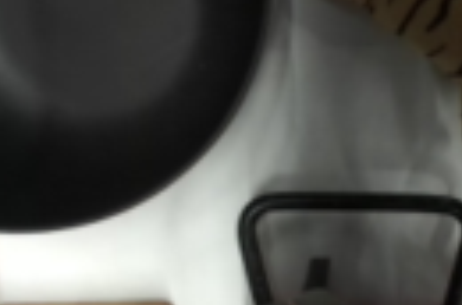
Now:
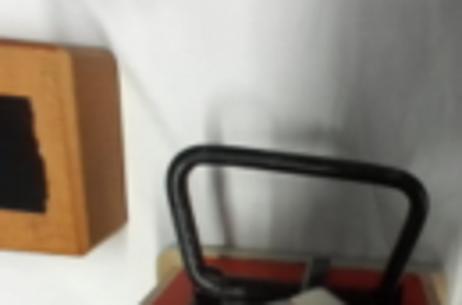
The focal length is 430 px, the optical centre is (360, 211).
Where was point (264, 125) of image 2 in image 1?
out of view
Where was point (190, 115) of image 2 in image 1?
out of view
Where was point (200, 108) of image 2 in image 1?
out of view
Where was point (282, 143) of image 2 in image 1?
out of view
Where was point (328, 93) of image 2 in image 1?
out of view
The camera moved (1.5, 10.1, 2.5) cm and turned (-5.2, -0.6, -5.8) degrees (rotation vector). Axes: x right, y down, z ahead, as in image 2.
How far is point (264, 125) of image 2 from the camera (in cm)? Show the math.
In image 1: out of view, so can't triangulate
Estimated depth ≈ 20.9 cm
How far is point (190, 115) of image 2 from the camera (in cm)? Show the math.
In image 1: out of view, so can't triangulate
Estimated depth ≈ 20.8 cm
